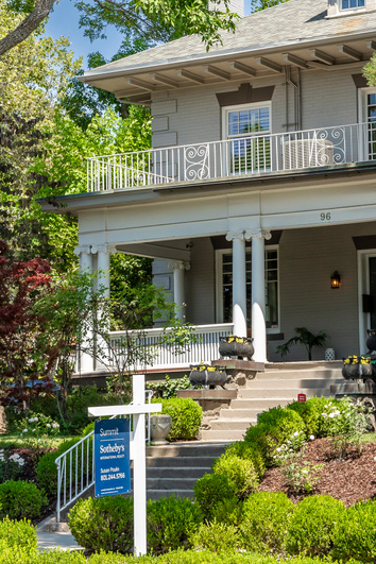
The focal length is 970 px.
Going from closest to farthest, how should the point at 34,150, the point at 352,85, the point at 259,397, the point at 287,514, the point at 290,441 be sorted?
the point at 287,514 → the point at 290,441 → the point at 259,397 → the point at 352,85 → the point at 34,150

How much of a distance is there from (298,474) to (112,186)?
479 inches

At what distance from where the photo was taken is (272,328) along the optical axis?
22385 mm

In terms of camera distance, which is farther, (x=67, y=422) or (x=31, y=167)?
(x=31, y=167)

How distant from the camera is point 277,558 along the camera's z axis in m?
9.39

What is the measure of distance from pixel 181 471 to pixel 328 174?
7.64 meters

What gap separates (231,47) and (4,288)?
25.2 feet

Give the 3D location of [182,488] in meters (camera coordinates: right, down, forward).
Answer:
(-0.08, 2.74, 13.11)

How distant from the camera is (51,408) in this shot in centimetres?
1881

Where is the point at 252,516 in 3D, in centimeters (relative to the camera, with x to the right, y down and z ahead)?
(62, 229, 964)

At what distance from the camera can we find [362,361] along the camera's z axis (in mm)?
15731

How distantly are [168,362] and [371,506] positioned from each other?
1085cm

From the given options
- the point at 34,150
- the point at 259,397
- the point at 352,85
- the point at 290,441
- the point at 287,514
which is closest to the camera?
the point at 287,514

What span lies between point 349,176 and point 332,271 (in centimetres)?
352

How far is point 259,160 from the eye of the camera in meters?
22.2

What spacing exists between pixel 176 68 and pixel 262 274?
17.8 feet

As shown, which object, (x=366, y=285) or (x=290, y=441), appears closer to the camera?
(x=290, y=441)

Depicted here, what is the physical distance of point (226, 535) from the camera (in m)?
9.53

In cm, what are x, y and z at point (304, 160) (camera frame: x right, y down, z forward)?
(244, -254, 2046)

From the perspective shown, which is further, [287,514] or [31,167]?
[31,167]

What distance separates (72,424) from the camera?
1778 centimetres

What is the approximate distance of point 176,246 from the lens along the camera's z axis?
77.0 ft

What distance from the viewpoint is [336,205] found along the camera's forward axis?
63.4ft
